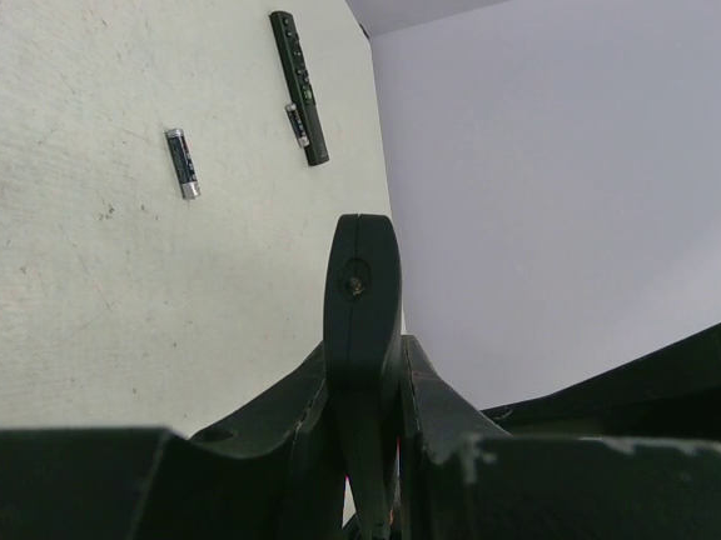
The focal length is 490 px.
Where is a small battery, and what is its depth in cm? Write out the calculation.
Position in the image: (180, 154)
Endpoints: (173, 129), (193, 199)
Size in pixels = sqrt((193 - 173)^2 + (199 - 129)^2) = 73 px
True size ≈ 4.3 cm
Distance = focal length * true size / size in pixels = 490 * 4.3 / 73 = 28.9 cm
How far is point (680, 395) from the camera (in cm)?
16.6
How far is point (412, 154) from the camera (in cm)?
89.0
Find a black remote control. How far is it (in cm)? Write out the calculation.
Position in the image: (294, 66)
Endpoints: (280, 11), (319, 162)
Size in pixels = sqrt((319 - 280)^2 + (162 - 11)^2) = 156 px
True size ≈ 15.0 cm
Distance = focal length * true size / size in pixels = 490 * 15.0 / 156 = 47.1 cm
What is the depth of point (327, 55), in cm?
63.7
